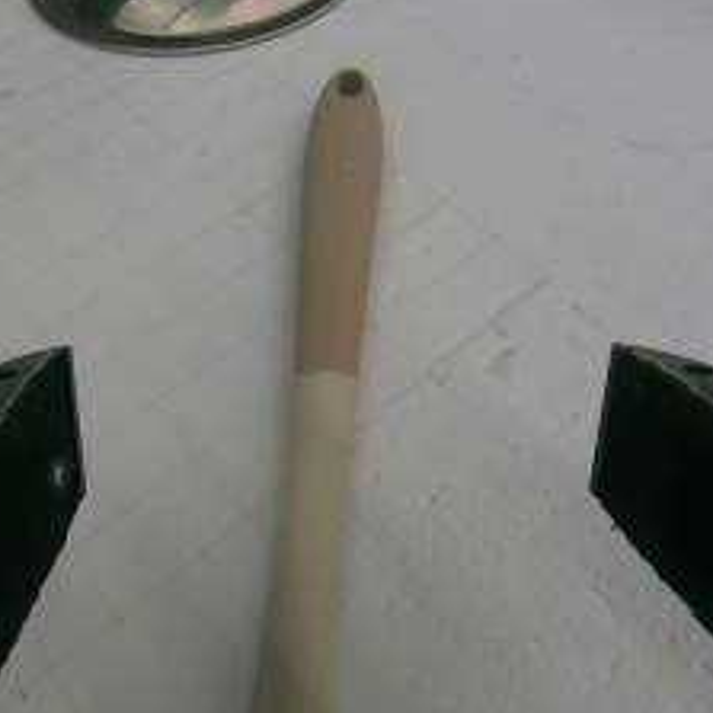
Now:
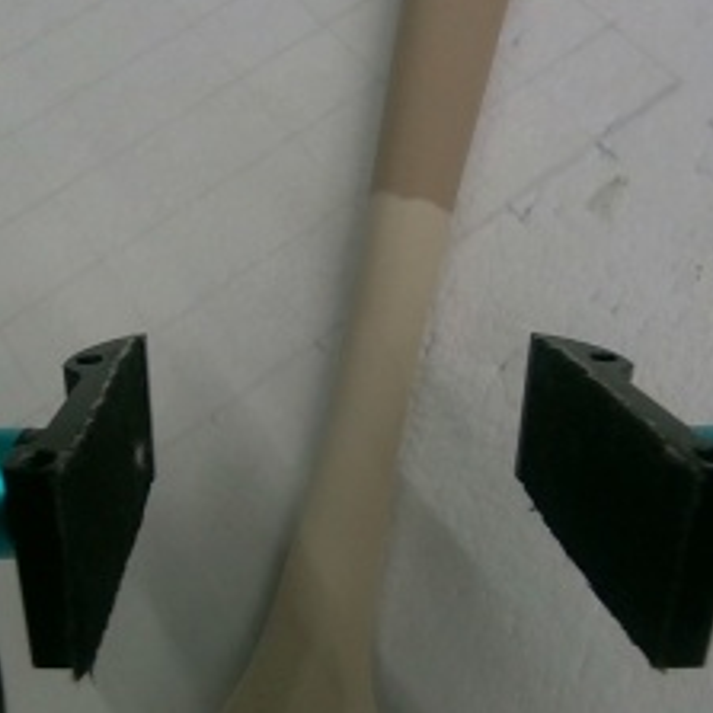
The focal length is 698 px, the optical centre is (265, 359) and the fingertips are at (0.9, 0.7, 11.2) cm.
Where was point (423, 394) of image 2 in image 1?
[371, 524]
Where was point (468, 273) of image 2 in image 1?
[401, 426]
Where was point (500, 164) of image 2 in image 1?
[420, 343]
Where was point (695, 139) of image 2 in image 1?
[563, 318]
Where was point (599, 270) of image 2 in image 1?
[501, 419]
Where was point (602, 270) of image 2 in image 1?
[504, 419]
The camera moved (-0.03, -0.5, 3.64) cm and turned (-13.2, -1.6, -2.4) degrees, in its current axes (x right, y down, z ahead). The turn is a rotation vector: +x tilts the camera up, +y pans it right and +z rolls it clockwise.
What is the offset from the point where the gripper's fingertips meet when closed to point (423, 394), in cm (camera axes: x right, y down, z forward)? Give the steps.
Match in image 1: (371, 524)
Lens distortion: small
Without the rotation = (371, 524) rotated by (13.2, 1.6, 2.4) degrees = (384, 365)
Parallax in x = 384 − 423 = -39 px
Pixels from centre = 384 − 265 = 119 px
Depth = (focal length × move right − pixels from centre × move ahead) ÷ parallax = (698 × (-0.03) − 119 × 3.64) ÷ (-39) = (-20.94 − 433.16) ÷ (-39) = -454.1 ÷ (-39) = 11.6 cm
Right of the camera = (x − centre x) × depth ÷ focal length = (423 − 265) × 11.6 ÷ 698 = 2.6 cm
Down from the camera = (y − centre y) × depth ÷ focal length = (394 − 359) × 11.6 ÷ 698 = 0.6 cm
Offset = (right, down, depth) − fingertips = (2.6, 0.6, 11.6) − (0.9, 0.7, 11.2) = (1.7, -0.1, 0.4) cm
Between the fingers? yes
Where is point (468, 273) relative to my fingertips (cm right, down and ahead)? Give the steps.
Match in image 1: (401, 426)
Lens distortion: small
Without the rotation = (401, 426) rotated by (13.2, 1.6, 2.4) degrees = (422, 271)
Parallax in x = 422 − 468 = -46 px
Pixels from centre = 422 − 265 = 157 px
Depth = (focal length × move right − pixels from centre × move ahead) ÷ parallax = (698 × (-0.03) − 157 × 3.64) ÷ (-46) = (-20.94 − 571.48) ÷ (-46) = -592.42 ÷ (-46) = 12.9 cm
Right of the camera = (x − centre x) × depth ÷ focal length = (468 − 265) × 12.9 ÷ 698 = 3.8 cm
Down from the camera = (y − centre y) × depth ÷ focal length = (273 − 359) × 12.9 ÷ 698 = -1.6 cm
Offset = (right, down, depth) − fingertips = (3.8, -1.6, 12.9) − (0.9, 0.7, 11.2) = (2.9, -2.3, 1.7) cm
Between the fingers? no
